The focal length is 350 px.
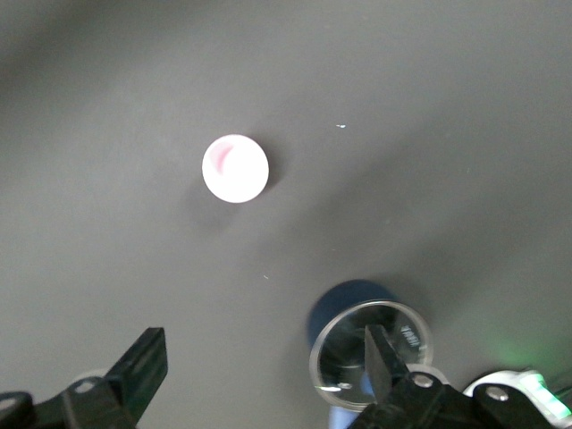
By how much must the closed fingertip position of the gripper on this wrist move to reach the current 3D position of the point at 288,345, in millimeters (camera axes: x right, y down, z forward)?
(9, 139, 384)

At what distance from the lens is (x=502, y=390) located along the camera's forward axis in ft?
0.317

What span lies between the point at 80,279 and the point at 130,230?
0.101 m

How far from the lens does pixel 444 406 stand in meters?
0.099

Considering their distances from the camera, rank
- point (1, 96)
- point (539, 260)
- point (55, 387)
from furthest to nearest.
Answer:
point (539, 260)
point (55, 387)
point (1, 96)

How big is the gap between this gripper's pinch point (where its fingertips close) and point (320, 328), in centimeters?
32.3

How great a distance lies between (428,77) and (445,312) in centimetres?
37.3

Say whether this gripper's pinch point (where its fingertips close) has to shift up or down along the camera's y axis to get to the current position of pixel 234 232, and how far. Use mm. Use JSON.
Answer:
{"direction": "up", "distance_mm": 41}

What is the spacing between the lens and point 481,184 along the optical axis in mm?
535

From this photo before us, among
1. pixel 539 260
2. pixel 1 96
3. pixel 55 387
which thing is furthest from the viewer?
pixel 539 260

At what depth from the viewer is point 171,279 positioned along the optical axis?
19.69 inches

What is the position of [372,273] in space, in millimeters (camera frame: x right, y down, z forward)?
(130, 87, 542)

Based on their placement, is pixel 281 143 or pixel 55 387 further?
pixel 55 387

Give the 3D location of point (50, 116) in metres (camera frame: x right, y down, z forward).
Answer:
(-0.302, -0.129, 0.434)

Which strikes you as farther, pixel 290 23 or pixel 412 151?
pixel 412 151

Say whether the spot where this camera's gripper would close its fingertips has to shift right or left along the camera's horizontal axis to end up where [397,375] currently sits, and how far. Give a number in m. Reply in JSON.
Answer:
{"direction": "right", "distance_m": 0.046}

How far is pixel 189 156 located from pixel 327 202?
0.205m

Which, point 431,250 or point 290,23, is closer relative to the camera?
point 290,23

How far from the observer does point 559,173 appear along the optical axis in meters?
0.549

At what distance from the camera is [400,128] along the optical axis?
499mm

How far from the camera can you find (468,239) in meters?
0.553

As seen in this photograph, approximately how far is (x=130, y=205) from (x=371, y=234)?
0.349 meters

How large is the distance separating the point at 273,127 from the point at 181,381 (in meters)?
0.411

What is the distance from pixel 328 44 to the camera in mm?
460

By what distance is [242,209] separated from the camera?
493 millimetres

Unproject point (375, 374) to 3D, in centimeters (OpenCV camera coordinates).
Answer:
(3.3, 6.0, 13.2)

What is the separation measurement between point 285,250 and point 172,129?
0.757ft
